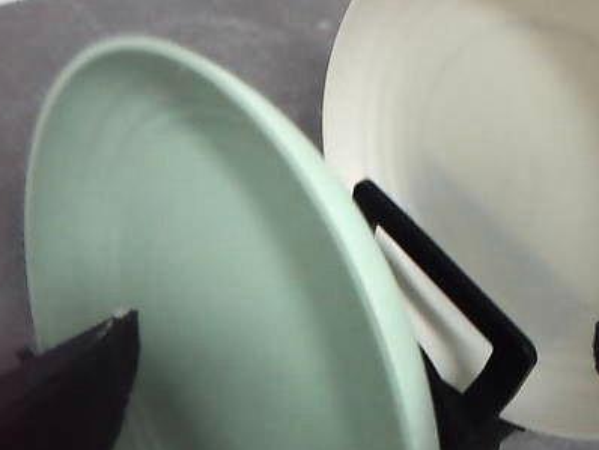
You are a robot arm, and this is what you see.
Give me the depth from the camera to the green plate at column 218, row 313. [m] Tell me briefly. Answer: The depth is 0.235 m.
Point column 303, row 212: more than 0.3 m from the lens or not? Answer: No.
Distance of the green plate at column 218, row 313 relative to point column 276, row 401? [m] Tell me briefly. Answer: Somewhere around 0.037 m.
